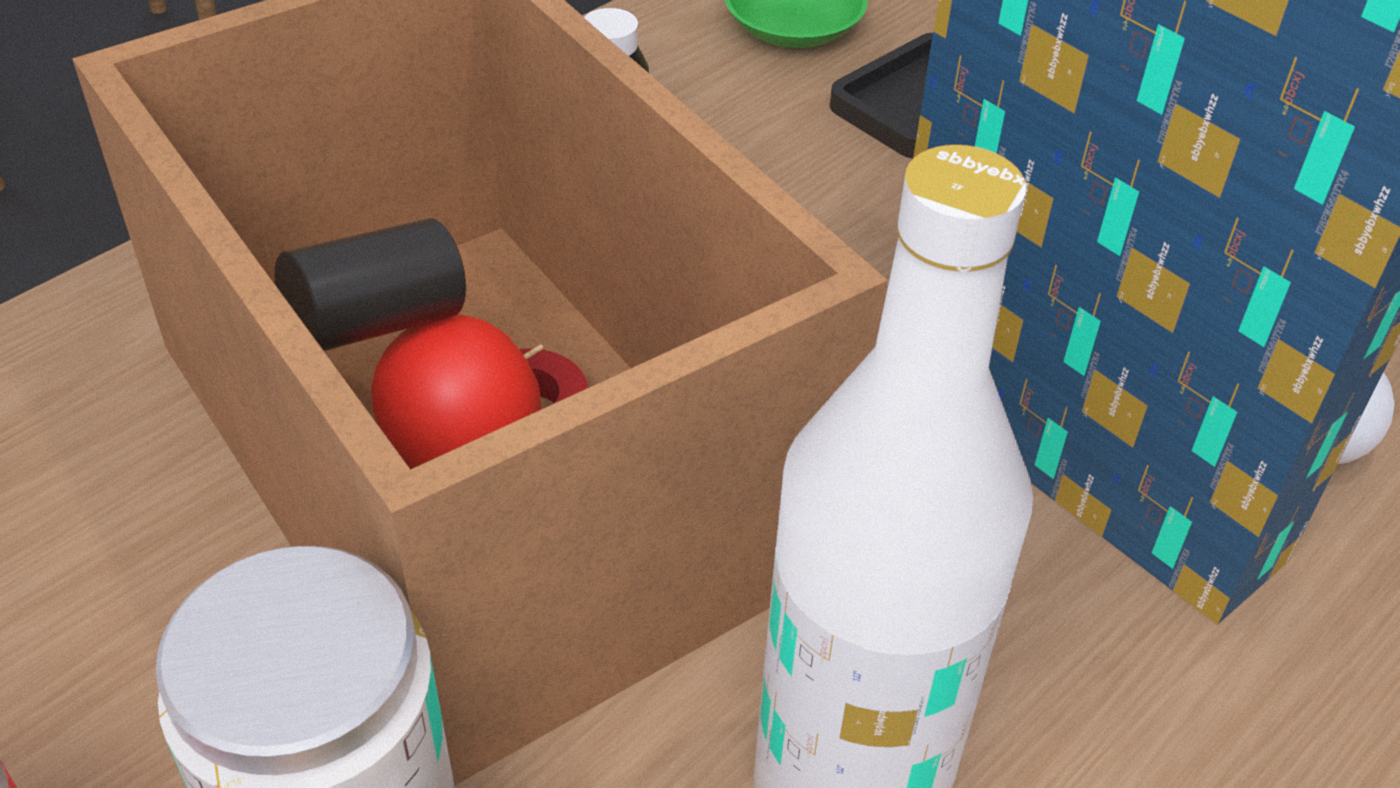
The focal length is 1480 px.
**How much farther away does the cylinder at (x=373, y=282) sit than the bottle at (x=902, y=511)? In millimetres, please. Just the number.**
178

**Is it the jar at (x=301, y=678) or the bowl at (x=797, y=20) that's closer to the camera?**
jar

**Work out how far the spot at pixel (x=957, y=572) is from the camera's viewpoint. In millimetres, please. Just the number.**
427

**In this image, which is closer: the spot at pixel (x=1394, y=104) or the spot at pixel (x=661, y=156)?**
spot at pixel (x=1394, y=104)

